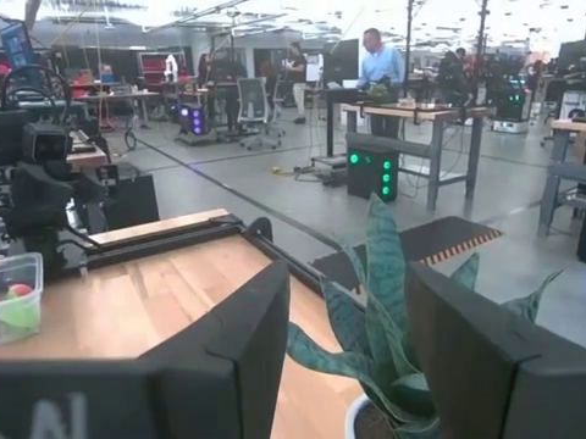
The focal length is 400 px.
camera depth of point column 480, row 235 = 2.87 metres.
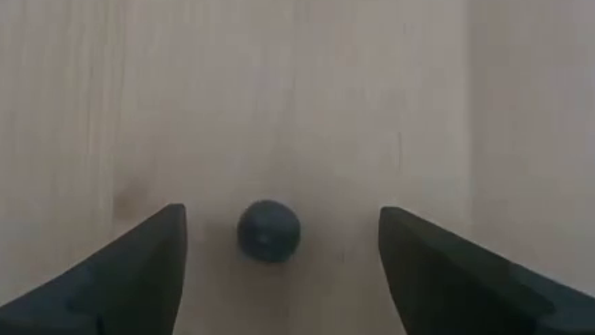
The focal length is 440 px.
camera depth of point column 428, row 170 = 0.13 metres.
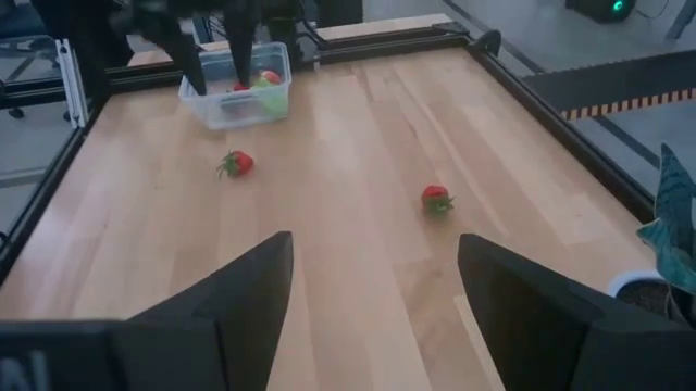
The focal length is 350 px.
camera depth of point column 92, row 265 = 0.40 metres.
